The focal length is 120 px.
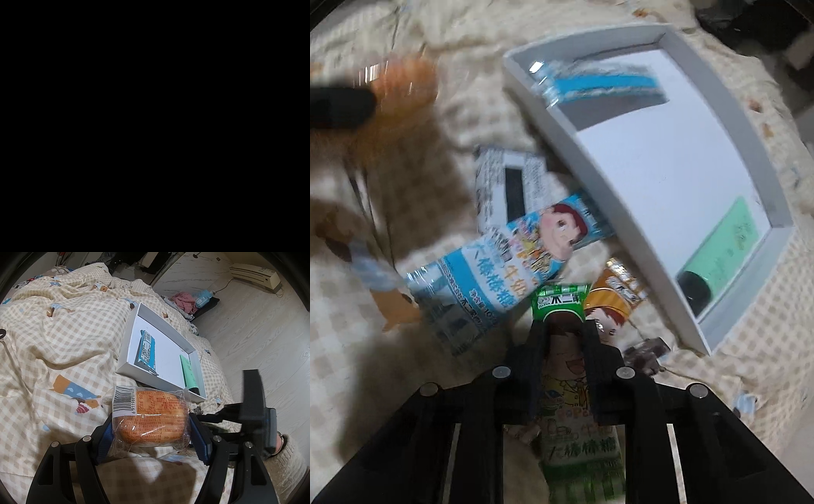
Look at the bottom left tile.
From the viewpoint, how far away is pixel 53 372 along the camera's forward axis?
11.7 cm

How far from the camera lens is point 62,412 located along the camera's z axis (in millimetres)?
97

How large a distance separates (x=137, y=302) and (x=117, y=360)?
22.3cm

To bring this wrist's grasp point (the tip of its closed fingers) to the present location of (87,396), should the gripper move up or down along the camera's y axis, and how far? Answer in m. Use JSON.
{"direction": "up", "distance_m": 0.020}

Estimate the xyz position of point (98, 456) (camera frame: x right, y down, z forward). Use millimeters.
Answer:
(-36, 48, 63)

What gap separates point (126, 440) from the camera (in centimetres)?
9.3

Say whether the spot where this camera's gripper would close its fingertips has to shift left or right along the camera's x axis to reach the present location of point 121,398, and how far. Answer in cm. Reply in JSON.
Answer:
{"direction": "left", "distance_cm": 2.8}

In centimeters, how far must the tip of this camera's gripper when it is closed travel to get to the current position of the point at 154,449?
8.5

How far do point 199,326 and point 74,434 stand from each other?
1.55 meters

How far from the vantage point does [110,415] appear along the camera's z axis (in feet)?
0.34

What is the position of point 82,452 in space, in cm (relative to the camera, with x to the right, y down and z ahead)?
(-4.4, 4.3, 5.7)

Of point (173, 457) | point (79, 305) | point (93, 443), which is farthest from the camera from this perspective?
point (79, 305)

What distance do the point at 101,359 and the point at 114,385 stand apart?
0.134 feet

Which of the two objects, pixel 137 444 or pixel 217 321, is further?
pixel 217 321

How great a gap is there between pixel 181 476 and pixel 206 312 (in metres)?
1.65

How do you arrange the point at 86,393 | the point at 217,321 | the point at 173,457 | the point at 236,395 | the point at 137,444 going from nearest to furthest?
the point at 137,444 < the point at 86,393 < the point at 173,457 < the point at 236,395 < the point at 217,321

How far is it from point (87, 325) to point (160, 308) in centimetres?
30.0

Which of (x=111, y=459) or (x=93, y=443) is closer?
(x=93, y=443)

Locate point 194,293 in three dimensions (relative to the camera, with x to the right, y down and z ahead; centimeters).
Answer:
(68.3, -146.5, 140.8)

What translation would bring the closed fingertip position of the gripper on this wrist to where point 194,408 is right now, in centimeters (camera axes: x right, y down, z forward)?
(11.9, 3.2, 17.8)

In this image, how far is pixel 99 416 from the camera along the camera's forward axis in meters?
0.11

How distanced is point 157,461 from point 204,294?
5.277ft

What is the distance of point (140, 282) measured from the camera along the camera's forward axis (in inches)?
22.58

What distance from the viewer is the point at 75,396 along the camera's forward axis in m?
0.12

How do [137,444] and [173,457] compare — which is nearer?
[137,444]

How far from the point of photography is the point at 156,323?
311 mm

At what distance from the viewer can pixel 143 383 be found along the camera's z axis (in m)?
0.23
